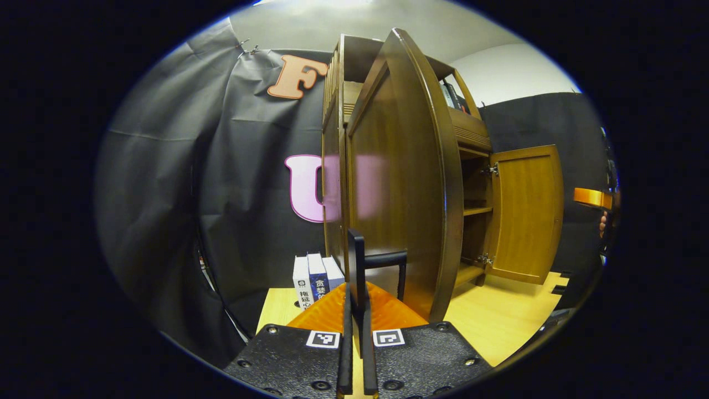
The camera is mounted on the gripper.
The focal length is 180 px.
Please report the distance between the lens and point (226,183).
about 0.145 m
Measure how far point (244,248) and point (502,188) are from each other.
about 0.280 m
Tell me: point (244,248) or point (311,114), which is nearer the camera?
point (244,248)
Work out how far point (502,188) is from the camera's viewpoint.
about 0.135 m
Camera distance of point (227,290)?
about 0.132 m
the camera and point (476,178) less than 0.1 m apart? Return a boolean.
false
